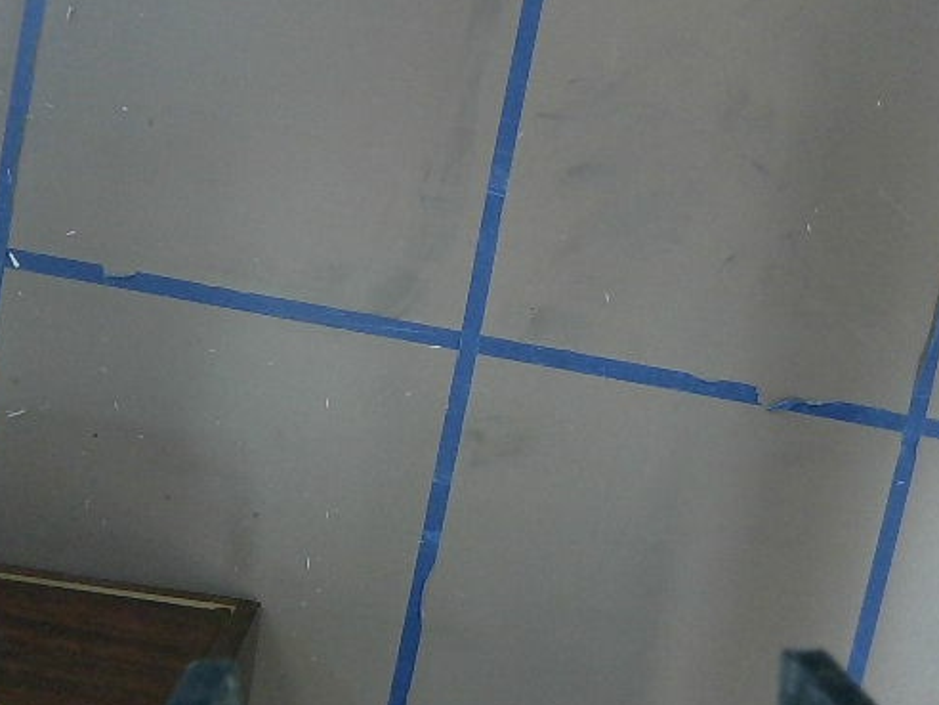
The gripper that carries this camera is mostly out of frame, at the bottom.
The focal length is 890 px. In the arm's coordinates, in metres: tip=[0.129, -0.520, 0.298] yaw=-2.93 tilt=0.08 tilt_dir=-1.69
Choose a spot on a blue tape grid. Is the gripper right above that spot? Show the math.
Blue tape grid: at (915, 425)
Going straight down, the gripper lands at: (450, 450)
Gap right in the image: about 0.244 m
Gap up in the image: about 0.007 m
Image right, in the arm's axes = (cos(yaw), sin(yaw)) = (cos(-2.93), sin(-2.93)) = (-0.978, -0.210)
Image up, in the arm's axes = (-sin(yaw), cos(yaw)) = (0.210, -0.978)
Move = gap right * image right + gap up * image up = 0.244 * (-0.978, -0.210) + 0.007 * (0.210, -0.978) = (-0.237, -0.058) m
Goal = tip + move = (0.129, -0.520) + (-0.237, -0.058) = (-0.108, -0.578) m
Length of the move = sqrt((-0.237)^2 + (-0.058)^2) = 0.244 m
Lined up (within 0.02 m)? 0.244 >= 0.02, so no
